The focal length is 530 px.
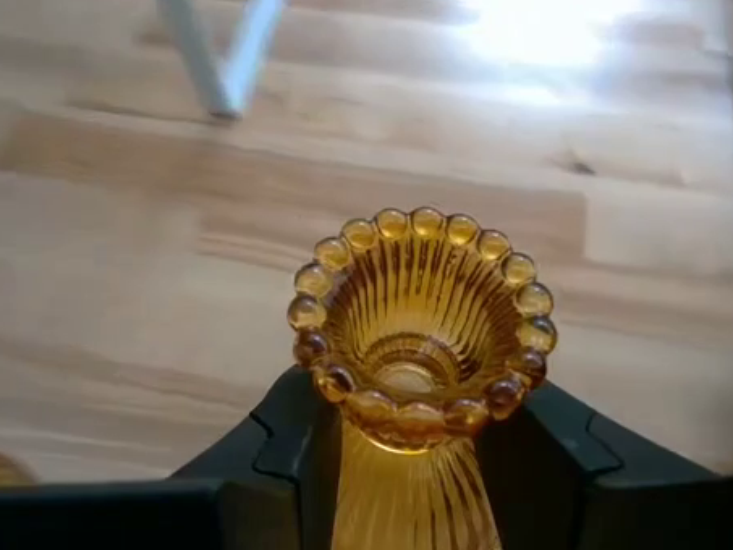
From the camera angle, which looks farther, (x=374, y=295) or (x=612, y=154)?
(x=612, y=154)

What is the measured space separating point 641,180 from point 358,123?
132mm

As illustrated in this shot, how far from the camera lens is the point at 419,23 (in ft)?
0.931

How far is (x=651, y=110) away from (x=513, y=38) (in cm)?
7.8

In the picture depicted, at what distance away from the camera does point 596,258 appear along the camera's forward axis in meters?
0.220

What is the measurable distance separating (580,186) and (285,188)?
13.3 cm

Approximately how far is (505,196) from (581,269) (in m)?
0.046

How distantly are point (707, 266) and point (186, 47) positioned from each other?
23.4 centimetres

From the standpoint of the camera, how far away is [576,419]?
0.073 m

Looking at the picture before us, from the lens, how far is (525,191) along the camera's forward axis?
0.773 feet

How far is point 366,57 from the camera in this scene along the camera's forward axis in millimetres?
276

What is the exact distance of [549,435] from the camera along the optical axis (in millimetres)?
68

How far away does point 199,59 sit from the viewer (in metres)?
0.226

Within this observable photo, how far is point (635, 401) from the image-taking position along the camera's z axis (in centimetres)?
19.4

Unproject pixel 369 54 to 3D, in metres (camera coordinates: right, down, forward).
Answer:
(0.002, -0.116, 0.276)

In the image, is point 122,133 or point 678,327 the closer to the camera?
point 678,327

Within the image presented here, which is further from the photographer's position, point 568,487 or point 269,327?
point 269,327

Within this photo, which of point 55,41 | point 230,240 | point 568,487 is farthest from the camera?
point 55,41

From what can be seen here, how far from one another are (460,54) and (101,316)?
0.703 feet

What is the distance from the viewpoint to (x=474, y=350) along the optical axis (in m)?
0.097

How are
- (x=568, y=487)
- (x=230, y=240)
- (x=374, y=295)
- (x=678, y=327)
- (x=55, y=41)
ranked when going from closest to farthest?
1. (x=568, y=487)
2. (x=374, y=295)
3. (x=678, y=327)
4. (x=230, y=240)
5. (x=55, y=41)

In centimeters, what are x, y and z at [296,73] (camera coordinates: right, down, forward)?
(-3.6, -10.5, 27.3)

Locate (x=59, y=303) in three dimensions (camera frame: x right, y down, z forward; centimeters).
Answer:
(-13.4, 1.2, 22.8)
